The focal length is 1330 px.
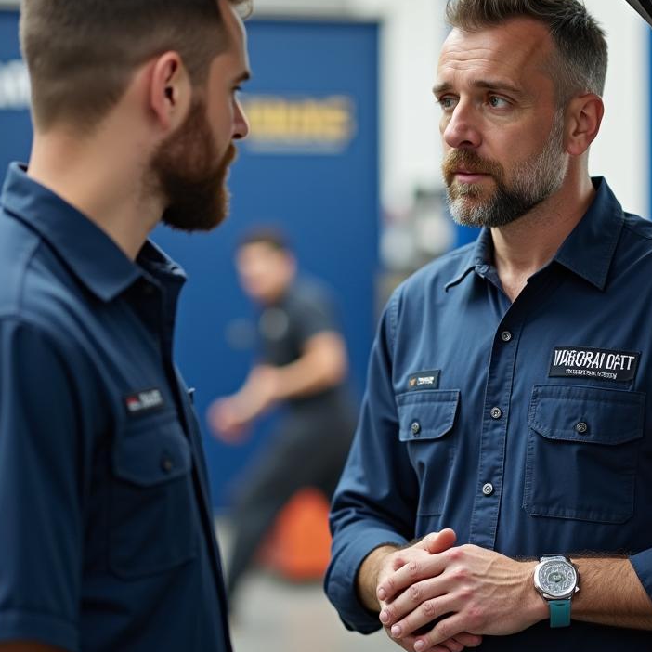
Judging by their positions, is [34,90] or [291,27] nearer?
[34,90]

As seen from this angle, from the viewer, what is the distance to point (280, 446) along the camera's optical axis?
241 inches

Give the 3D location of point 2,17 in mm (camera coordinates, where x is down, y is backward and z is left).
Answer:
(-1641, -7073, 1718)

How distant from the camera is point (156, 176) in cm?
128

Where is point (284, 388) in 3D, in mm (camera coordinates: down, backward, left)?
(287, -6109, 189)

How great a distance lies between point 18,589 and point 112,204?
382 millimetres

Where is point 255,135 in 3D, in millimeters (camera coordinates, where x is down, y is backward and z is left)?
(-1101, -7642, 404)

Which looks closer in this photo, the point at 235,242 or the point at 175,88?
the point at 175,88

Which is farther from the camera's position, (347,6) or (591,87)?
(347,6)

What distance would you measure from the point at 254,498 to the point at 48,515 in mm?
4954

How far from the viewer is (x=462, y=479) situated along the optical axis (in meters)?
1.81

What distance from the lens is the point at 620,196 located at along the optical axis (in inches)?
230

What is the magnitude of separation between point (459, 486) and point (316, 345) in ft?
14.1

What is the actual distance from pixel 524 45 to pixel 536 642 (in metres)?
0.81

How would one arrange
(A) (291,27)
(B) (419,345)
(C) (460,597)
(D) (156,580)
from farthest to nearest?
(A) (291,27) → (B) (419,345) → (C) (460,597) → (D) (156,580)

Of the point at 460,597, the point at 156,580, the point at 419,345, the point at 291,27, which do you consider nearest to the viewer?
the point at 156,580

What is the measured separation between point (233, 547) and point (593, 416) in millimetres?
4359

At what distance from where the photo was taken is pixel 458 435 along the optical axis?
1.82m

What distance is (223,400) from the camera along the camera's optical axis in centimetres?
782

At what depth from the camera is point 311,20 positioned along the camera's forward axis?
7.66 meters

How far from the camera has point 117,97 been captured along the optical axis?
1236mm

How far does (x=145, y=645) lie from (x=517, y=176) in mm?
892

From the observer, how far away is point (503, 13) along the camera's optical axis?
1.84 meters
